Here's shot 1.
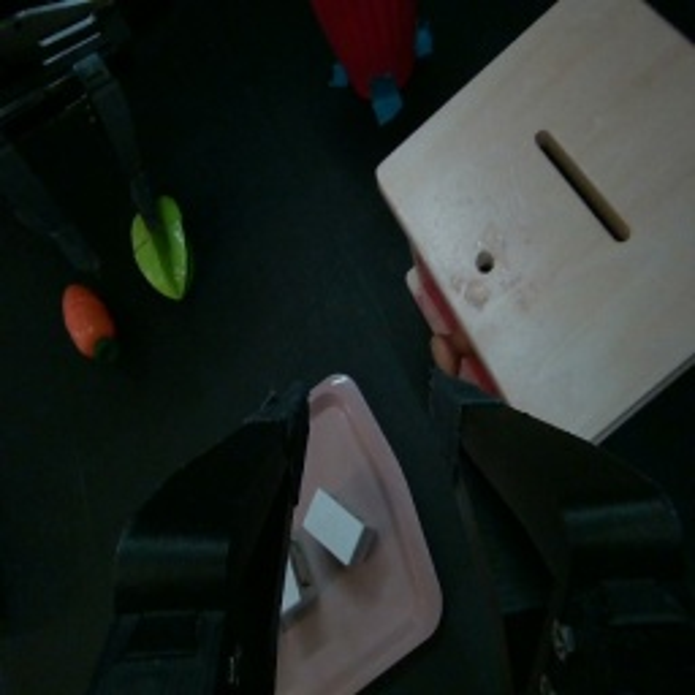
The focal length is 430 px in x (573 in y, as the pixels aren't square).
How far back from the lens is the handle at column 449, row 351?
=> The handle at column 449, row 351 is at a depth of 253 millimeters.
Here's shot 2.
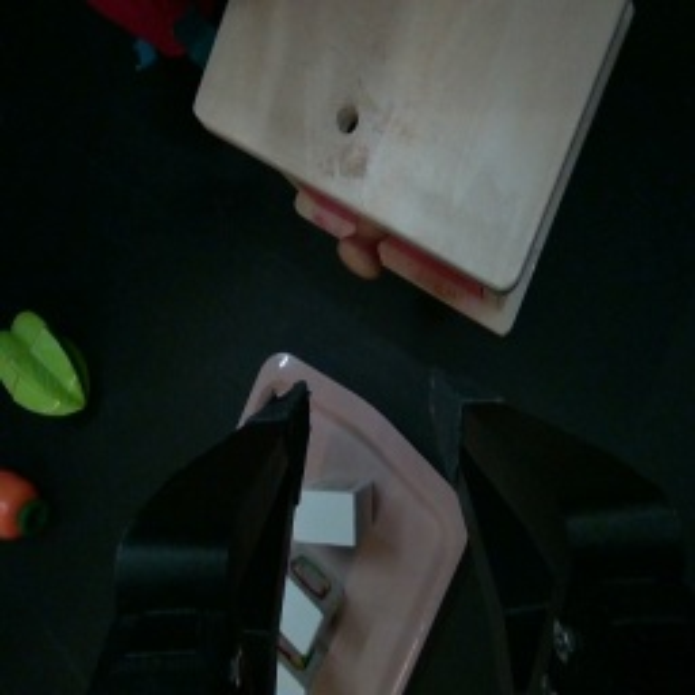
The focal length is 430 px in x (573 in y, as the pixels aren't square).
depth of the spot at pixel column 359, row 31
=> Measured from the camera, the spot at pixel column 359, row 31 is 165 millimeters away.
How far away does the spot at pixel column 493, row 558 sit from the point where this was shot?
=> The camera sees the spot at pixel column 493, row 558 at a depth of 108 millimeters.
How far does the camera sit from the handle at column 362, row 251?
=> The depth of the handle at column 362, row 251 is 211 millimeters.
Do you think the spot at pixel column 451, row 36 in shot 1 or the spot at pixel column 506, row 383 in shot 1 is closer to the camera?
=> Of the two, the spot at pixel column 451, row 36 in shot 1 and the spot at pixel column 506, row 383 in shot 1, the one nearest the camera is the spot at pixel column 506, row 383 in shot 1.
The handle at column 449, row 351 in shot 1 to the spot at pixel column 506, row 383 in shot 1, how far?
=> The distance from the handle at column 449, row 351 in shot 1 to the spot at pixel column 506, row 383 in shot 1 is 63 millimeters.
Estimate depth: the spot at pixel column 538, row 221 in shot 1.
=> The camera's distance to the spot at pixel column 538, row 221 in shot 1 comes out to 206 millimeters.
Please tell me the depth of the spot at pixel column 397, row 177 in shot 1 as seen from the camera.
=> The spot at pixel column 397, row 177 in shot 1 lies at roughly 238 millimeters from the camera.
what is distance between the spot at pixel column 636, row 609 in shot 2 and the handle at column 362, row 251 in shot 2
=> The 3D distance between the spot at pixel column 636, row 609 in shot 2 and the handle at column 362, row 251 in shot 2 comes to 162 millimeters.
